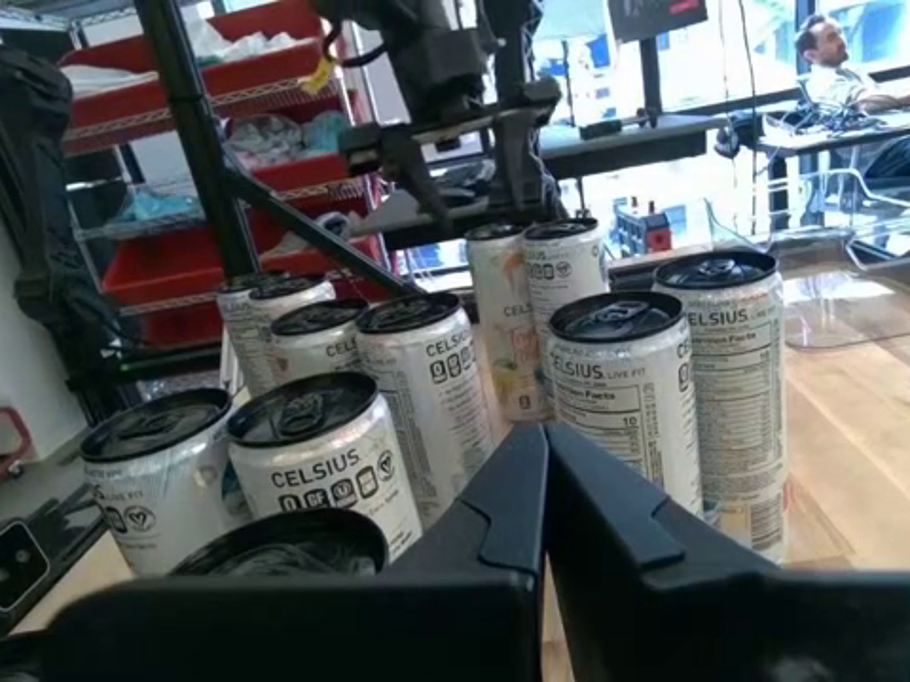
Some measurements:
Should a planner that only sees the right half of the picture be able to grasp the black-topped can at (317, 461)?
no
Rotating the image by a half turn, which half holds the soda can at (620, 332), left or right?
left
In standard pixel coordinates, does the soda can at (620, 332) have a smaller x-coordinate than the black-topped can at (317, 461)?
no
